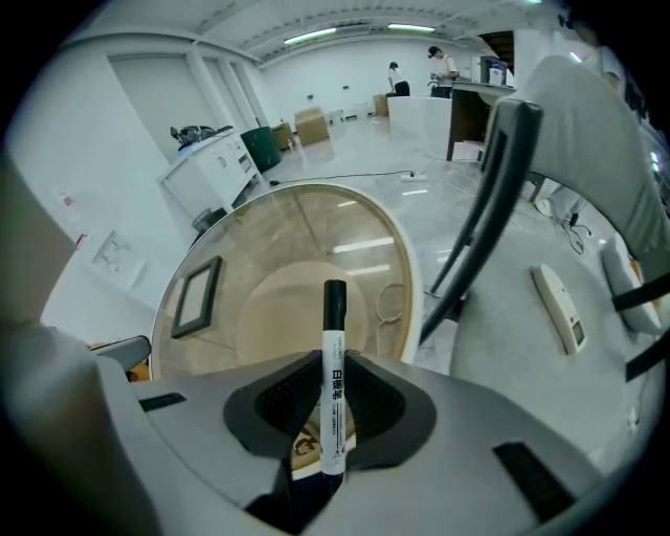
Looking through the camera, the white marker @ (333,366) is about 10.2cm away.
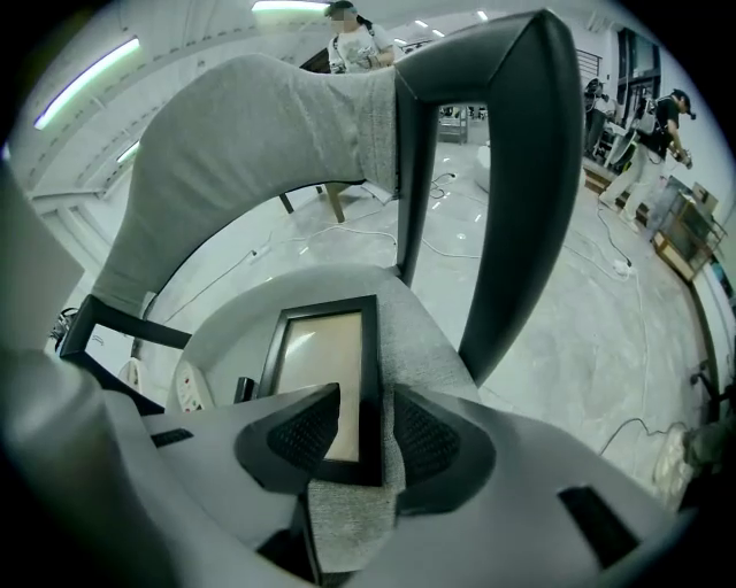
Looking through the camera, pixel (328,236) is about 109.9cm away.
